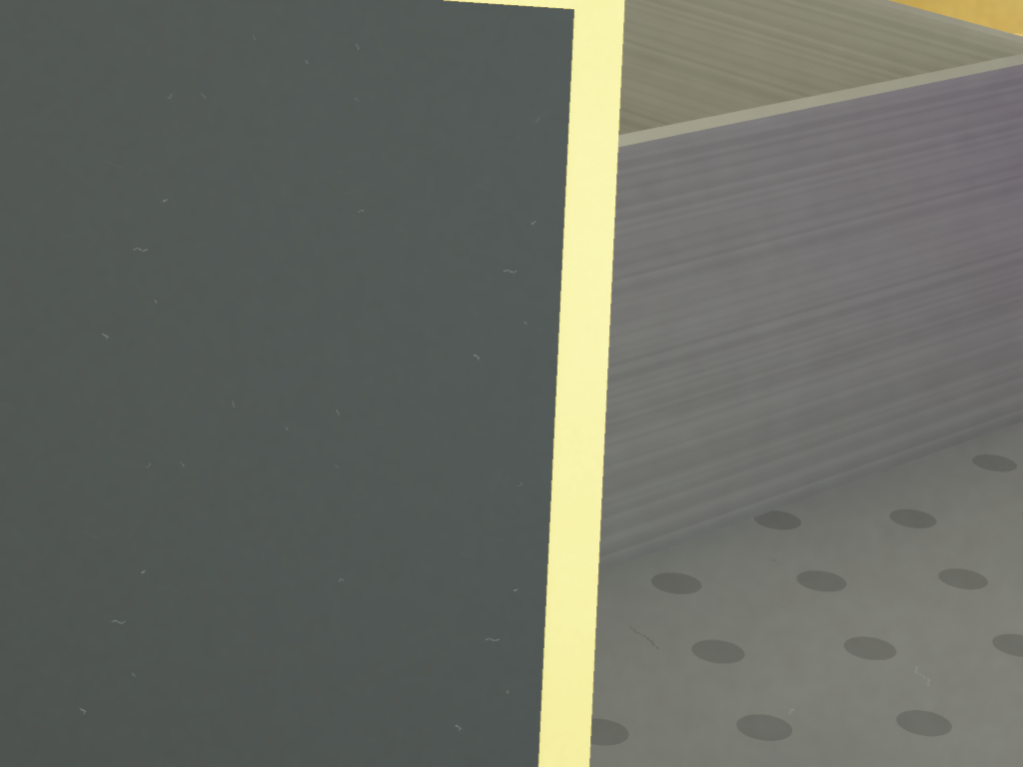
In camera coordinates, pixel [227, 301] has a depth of 0.493 m.
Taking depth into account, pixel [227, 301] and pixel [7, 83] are 0.054 m apart.
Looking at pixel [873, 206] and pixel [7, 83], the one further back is pixel [873, 206].
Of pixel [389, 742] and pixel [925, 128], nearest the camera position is pixel [389, 742].
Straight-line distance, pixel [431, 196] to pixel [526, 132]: 0.021 m.
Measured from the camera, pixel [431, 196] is 0.497 m away.
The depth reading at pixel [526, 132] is 0.500 m.
